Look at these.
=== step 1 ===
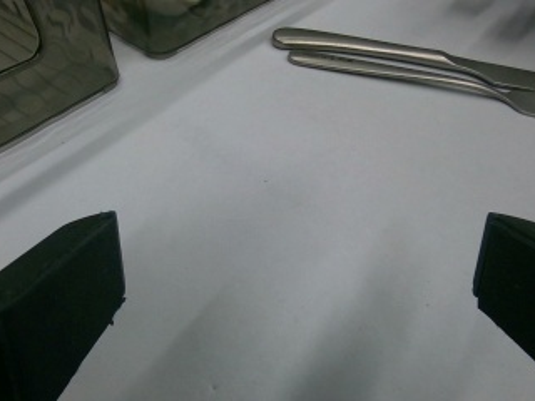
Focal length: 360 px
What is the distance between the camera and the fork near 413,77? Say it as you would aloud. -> Twenty-two centimetres
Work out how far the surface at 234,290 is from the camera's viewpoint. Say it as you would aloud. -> Thirteen centimetres
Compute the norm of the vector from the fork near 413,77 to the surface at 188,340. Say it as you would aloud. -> Nineteen centimetres
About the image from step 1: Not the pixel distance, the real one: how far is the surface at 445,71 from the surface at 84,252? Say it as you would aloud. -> Twenty-four centimetres
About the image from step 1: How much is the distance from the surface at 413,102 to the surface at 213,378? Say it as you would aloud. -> Eighteen centimetres
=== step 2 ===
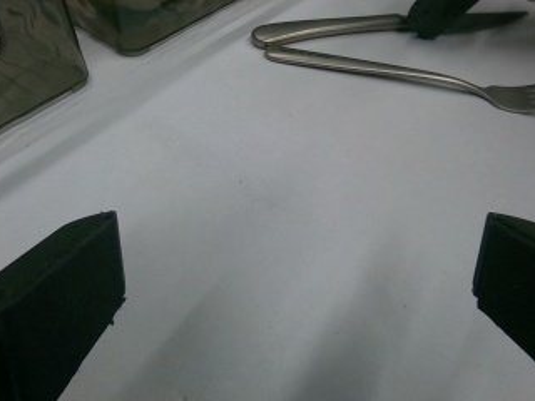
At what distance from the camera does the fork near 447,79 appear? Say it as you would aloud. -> Twenty-one centimetres
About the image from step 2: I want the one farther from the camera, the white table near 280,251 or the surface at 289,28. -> The surface at 289,28
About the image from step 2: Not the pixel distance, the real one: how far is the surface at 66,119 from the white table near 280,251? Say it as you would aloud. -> Twelve centimetres
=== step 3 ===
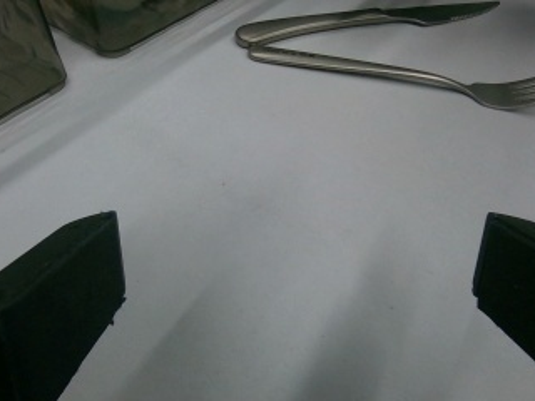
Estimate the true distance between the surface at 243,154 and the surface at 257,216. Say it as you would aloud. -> Three centimetres
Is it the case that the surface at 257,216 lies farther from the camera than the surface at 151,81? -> No
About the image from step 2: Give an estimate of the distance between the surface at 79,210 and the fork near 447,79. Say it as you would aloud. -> Twenty-one centimetres
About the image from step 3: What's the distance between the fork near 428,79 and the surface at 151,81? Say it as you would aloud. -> Sixteen centimetres
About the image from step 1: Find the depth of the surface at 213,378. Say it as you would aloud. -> Eleven centimetres
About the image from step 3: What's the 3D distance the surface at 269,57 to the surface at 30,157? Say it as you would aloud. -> Thirteen centimetres
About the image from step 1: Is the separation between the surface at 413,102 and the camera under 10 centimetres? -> No
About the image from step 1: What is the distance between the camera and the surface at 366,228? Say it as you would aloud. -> Fifteen centimetres
